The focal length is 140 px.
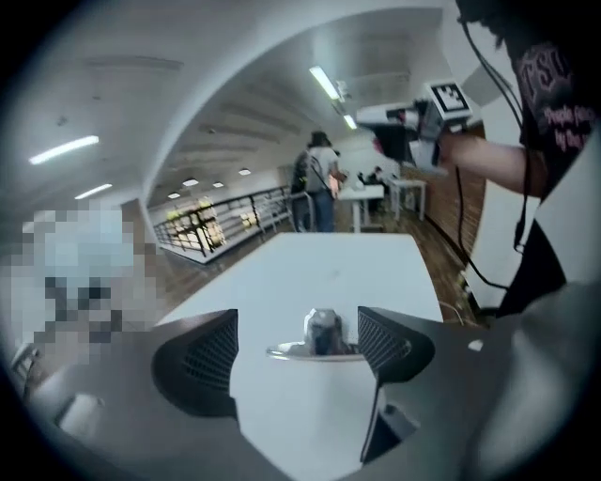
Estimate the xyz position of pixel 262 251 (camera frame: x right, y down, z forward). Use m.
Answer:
(-0.169, 0.049, 0.634)

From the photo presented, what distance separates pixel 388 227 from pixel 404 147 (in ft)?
8.405

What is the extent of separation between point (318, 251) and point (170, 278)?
2.993 metres

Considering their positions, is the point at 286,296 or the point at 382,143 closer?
the point at 382,143

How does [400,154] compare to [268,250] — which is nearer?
[400,154]

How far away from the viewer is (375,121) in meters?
0.190

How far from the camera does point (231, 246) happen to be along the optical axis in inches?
111.31

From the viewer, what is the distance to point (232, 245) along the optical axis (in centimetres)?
286.0

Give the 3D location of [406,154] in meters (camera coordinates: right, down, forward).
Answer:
(0.198, -0.160, 0.202)

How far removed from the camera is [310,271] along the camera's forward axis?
431 mm

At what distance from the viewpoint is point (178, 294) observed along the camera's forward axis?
160.8 centimetres

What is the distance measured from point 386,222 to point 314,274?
2787 millimetres

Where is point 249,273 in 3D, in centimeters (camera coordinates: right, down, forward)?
(-17.8, 11.9, 48.2)

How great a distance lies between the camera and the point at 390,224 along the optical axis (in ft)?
7.932

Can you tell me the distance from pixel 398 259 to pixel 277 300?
380mm

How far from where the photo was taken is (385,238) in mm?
528

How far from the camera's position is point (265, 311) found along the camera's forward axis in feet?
1.034

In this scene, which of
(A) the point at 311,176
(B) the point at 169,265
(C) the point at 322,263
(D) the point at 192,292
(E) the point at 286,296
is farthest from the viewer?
(B) the point at 169,265

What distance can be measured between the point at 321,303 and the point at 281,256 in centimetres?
28.7

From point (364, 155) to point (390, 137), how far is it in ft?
19.798

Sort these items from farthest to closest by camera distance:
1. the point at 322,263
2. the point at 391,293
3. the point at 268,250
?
1. the point at 268,250
2. the point at 322,263
3. the point at 391,293

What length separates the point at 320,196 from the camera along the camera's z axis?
1.327 metres

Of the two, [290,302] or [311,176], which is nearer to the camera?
[290,302]
